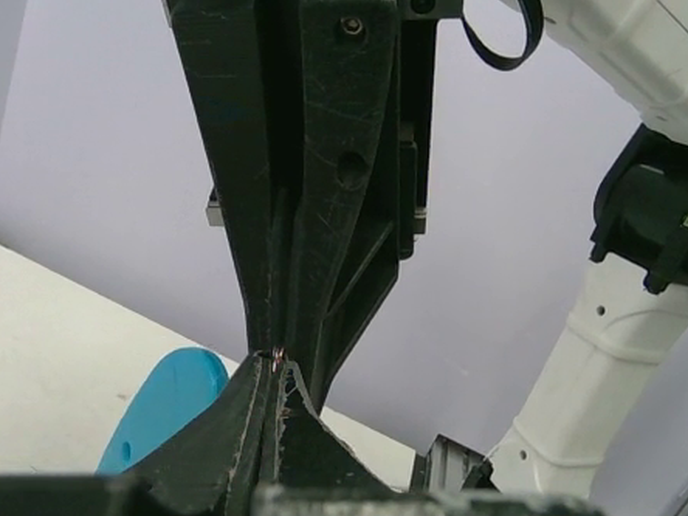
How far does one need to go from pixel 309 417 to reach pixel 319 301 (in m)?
0.068

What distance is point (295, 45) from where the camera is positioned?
0.160 meters

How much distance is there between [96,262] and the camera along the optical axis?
0.851 metres

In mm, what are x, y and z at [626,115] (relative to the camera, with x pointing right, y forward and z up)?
(303, 692, 152)

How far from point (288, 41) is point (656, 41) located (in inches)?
8.77

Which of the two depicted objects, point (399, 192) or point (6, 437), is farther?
point (6, 437)

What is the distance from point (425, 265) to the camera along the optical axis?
0.765 metres

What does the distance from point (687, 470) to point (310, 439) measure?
80.1 cm

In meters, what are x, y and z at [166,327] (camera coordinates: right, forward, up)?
(-0.253, 0.846, -0.099)

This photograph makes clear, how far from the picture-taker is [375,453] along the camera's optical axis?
28.09 inches

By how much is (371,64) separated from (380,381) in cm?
68.7

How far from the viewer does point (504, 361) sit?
769mm

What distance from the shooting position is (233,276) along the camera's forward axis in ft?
2.677

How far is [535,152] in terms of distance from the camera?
0.718 meters

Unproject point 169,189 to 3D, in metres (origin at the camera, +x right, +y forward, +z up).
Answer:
(-0.235, 0.810, 0.091)

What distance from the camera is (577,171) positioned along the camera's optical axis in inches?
28.09

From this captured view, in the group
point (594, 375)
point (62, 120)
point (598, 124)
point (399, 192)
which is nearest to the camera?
point (399, 192)

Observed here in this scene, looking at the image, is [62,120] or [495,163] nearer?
[495,163]

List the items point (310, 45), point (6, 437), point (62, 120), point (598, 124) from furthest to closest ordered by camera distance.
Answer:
1. point (62, 120)
2. point (598, 124)
3. point (6, 437)
4. point (310, 45)

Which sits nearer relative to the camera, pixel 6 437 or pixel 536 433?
pixel 536 433

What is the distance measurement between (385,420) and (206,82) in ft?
2.336

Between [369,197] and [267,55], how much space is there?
0.180 ft

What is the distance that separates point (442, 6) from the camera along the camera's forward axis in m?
0.162
